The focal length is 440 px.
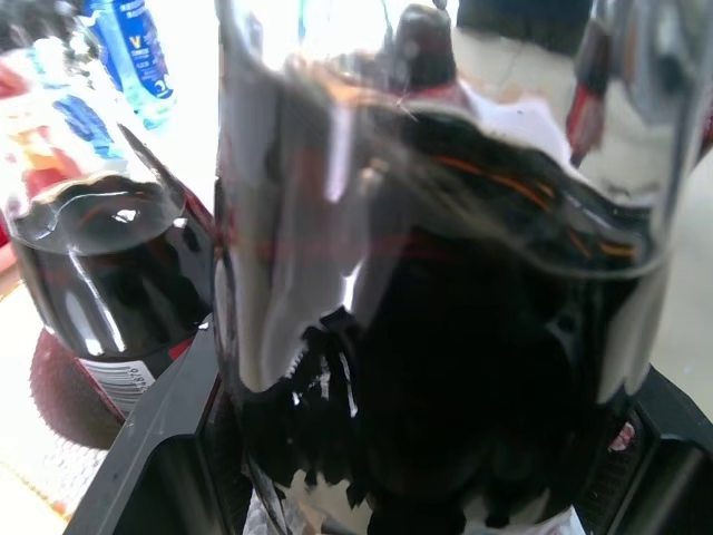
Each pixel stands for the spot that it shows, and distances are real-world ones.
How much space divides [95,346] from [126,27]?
352mm

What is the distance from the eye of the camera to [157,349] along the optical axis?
0.11m

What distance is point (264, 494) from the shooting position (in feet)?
0.23

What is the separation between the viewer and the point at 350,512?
61 mm

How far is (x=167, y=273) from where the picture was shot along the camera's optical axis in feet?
0.36

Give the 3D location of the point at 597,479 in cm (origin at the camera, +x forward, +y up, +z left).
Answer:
(6.6, -3.2, -3.6)

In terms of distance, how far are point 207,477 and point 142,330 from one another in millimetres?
57

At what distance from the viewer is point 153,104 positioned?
0.41 meters

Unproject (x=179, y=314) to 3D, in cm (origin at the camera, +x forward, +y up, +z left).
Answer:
(11.3, -1.2, 4.5)

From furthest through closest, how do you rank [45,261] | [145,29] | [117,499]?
1. [145,29]
2. [45,261]
3. [117,499]

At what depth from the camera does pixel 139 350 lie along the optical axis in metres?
0.11

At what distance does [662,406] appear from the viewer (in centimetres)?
6.4

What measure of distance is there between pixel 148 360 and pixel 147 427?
2.17 inches

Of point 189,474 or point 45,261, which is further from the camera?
point 45,261

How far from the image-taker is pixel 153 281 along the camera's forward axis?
0.11 m

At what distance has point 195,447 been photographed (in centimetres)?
6.1

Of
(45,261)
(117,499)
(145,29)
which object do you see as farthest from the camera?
(145,29)

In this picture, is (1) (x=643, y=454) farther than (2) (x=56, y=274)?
No

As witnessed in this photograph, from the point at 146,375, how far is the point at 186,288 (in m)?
0.03

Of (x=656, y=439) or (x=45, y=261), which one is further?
(x=45, y=261)

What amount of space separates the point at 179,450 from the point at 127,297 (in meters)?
0.06

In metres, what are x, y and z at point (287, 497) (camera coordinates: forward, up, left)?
(0.065, -0.034, 0.010)
